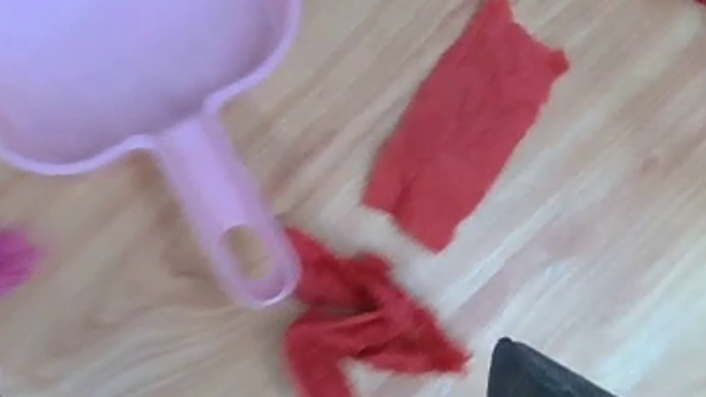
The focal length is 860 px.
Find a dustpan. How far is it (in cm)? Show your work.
Pixel: (102, 2)
Opposite edges: (15, 164), (298, 13)
Apparent size = √((298 − 15)² + (164 − 13)²) = 321 px
True size ≈ 13.3 cm
Distance from the camera = focal length × true size ÷ apparent size = 860 × 13.3 ÷ 321 = 35.6 cm
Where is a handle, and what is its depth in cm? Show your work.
Pixel: (207, 175)
Opposite edges: (185, 123), (274, 302)
Apparent size = √((274 − 185)² + (302 − 123)²) = 200 px
True size ≈ 8.2 cm
Distance from the camera = focal length × true size ÷ apparent size = 860 × 8.2 ÷ 200 = 35.3 cm
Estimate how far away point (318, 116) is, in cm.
36.5
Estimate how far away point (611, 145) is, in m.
0.369
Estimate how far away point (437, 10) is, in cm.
36.6
